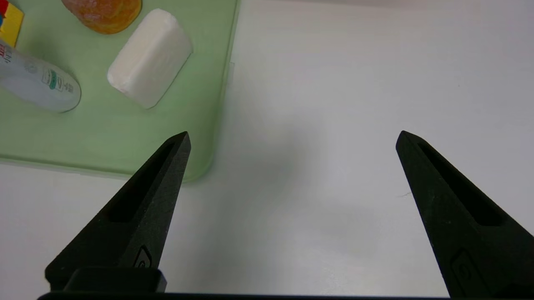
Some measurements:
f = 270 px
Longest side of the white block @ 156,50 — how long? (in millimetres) Around 83 mm
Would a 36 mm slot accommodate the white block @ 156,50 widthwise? No
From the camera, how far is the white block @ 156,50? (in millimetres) Around 245 mm
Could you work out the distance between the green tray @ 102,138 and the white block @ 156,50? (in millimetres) Around 117 mm
